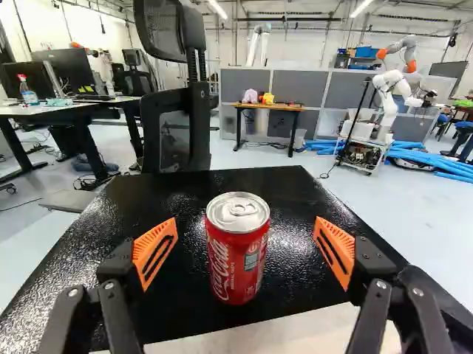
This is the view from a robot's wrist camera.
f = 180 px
To fit around the red soda can, the fingers should spread 0.052 m.
The vector from the black office chair to the red soda can has a length of 0.528 m.
Measured along its longest side, the red soda can is about 0.115 m.
